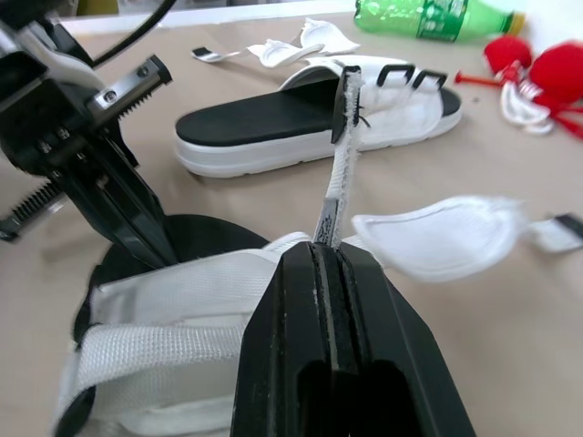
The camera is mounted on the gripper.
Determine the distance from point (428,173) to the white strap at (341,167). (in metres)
Roughly 0.22 metres
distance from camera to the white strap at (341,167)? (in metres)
Roughly 0.10 metres
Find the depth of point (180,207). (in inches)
Roughly 10 inches
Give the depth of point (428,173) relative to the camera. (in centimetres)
Roughly 30 centimetres
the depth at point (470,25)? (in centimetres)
Roughly 56 centimetres
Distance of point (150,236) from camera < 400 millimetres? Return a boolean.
True
